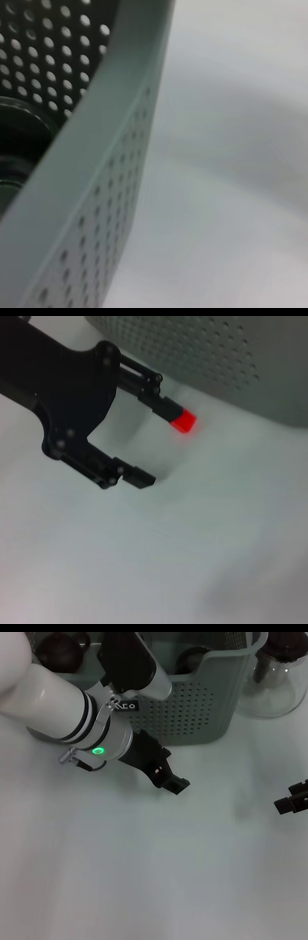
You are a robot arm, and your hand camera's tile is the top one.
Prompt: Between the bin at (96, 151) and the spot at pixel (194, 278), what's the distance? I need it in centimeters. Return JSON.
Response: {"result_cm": 17.1}

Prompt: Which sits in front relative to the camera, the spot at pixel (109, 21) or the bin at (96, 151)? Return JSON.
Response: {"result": "bin at (96, 151)"}

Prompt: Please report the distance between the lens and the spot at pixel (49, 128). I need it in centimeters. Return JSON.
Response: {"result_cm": 22.4}

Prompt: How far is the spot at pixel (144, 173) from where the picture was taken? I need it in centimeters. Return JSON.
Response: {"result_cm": 27.5}

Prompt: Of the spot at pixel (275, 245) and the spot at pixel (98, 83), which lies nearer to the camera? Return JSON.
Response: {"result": "spot at pixel (98, 83)"}

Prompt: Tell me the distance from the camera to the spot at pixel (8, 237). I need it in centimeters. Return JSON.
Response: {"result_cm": 6.9}

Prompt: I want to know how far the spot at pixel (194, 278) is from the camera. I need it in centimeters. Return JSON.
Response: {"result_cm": 23.8}

